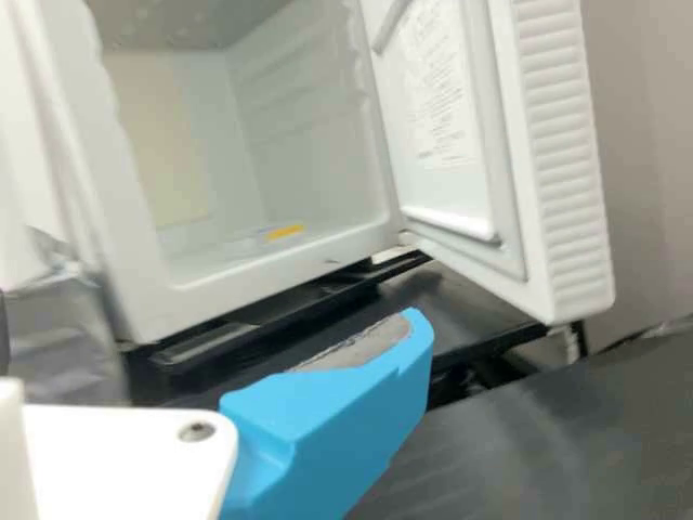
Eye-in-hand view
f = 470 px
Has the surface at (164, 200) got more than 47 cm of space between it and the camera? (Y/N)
Y

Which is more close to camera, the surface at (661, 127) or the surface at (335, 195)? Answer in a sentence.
Measured from the camera, the closer of the surface at (661, 127) and the surface at (335, 195) is the surface at (661, 127).

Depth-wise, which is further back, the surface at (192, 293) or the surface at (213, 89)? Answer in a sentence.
Out of the surface at (192, 293) and the surface at (213, 89), the one further from the camera is the surface at (213, 89).

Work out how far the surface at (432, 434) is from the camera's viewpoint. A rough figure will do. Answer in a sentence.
From where the picture was taken, the surface at (432, 434) is about 23 cm away.

